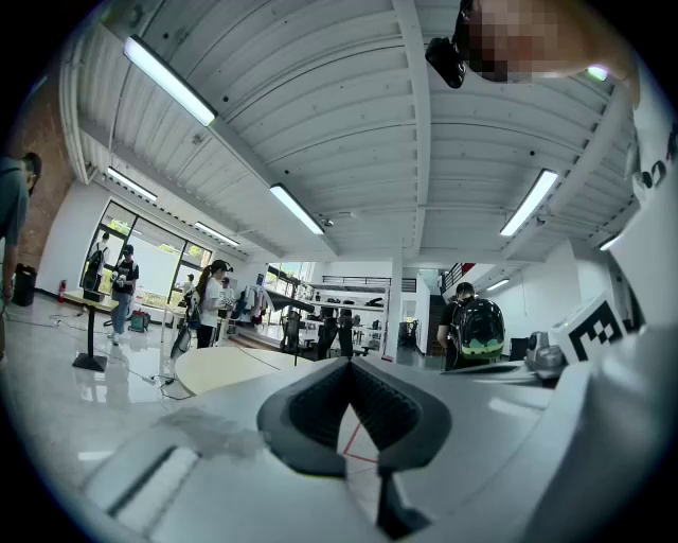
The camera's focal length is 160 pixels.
The straight-line distance between the table located at (229, 366) and the spot at pixel (286, 259) is 3.3 m.
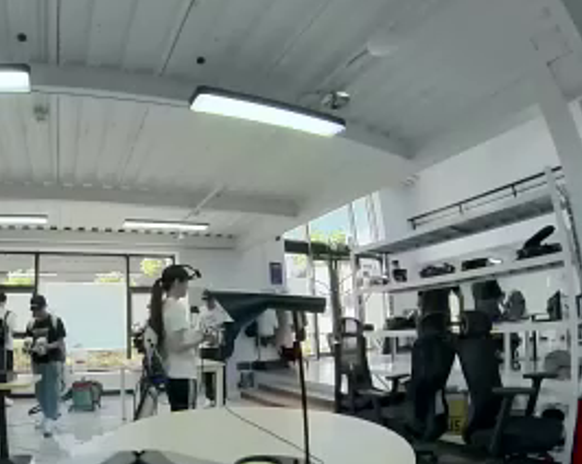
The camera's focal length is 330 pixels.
The straight-line distance between the spot at pixel (51, 44) and the spot at pixel (90, 300) is 3.2 m.
